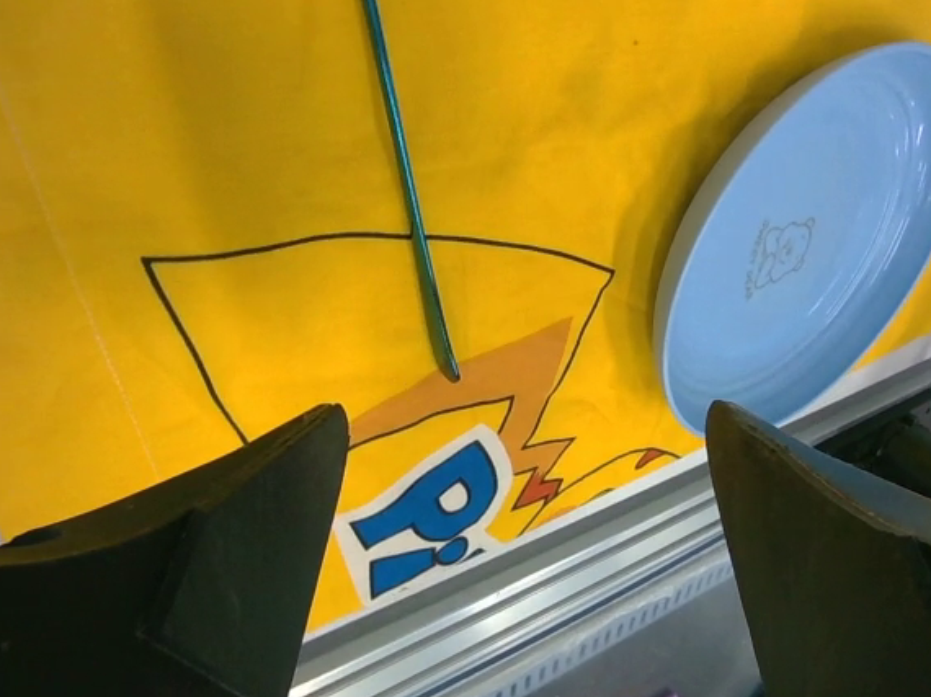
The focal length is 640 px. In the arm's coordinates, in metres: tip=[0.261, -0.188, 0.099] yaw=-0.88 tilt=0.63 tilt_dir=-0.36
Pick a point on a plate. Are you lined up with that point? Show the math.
Plate: at (820, 234)
Spot straight below the gripper: (392, 277)
Offset right in the image ≈ 0.223 m
Offset up in the image ≈ -0.038 m (as if seen from straight overhead; perspective puts the point's pixel above the landing spot)
Image right, in the arm's axes = (cos(yaw), sin(yaw)) = (cos(-0.88), sin(-0.88)) = (0.637, -0.771)
Image up, in the arm's axes = (-sin(yaw), cos(yaw)) = (0.771, 0.637)
Move = offset right * image right + offset up * image up = 0.223 * (0.637, -0.771) + (-0.038) * (0.771, 0.637) = (0.113, -0.196) m
New position = tip + move = (0.261, -0.188) + (0.113, -0.196) = (0.374, -0.384) m
Length of the move = sqrt(0.113^2 + (-0.196)^2) = 0.226 m
Lined up (within 0.02 m)? 0.226 >= 0.02, so no
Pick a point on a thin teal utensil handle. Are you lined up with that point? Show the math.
Thin teal utensil handle: at (405, 186)
Spot straight below the gripper: (392, 277)
Offset right in the image ≈ 0.007 m
Offset up in the image ≈ 0.031 m
Image right, in the arm's axes = (cos(yaw), sin(yaw)) = (cos(-0.88), sin(-0.88)) = (0.637, -0.771)
Image up, in the arm's axes = (-sin(yaw), cos(yaw)) = (0.771, 0.637)
Move = offset right * image right + offset up * image up = 0.007 * (0.637, -0.771) + 0.031 * (0.771, 0.637) = (0.028, 0.014) m
New position = tip + move = (0.261, -0.188) + (0.028, 0.014) = (0.289, -0.174) m
Length of the move = sqrt(0.028^2 + 0.014^2) = 0.031 m
Lined up (within 0.02 m)? 0.031 >= 0.02, so no
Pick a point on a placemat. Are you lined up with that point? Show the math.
Placemat: at (185, 119)
Spot straight below the gripper: (392, 277)
Offset right in the image ≈ -0.047 m
Offset up in the image ≈ 0.059 m
Image right, in the arm's axes = (cos(yaw), sin(yaw)) = (cos(-0.88), sin(-0.88)) = (0.637, -0.771)
Image up, in the arm's axes = (-sin(yaw), cos(yaw)) = (0.771, 0.637)
Move = offset right * image right + offset up * image up = -0.047 * (0.637, -0.771) + 0.059 * (0.771, 0.637) = (0.016, 0.074) m
New position = tip + move = (0.261, -0.188) + (0.016, 0.074) = (0.277, -0.114) m
Length of the move = sqrt(0.016^2 + 0.074^2) = 0.076 m
Lined up (within 0.02 m)? 0.076 >= 0.02, so no
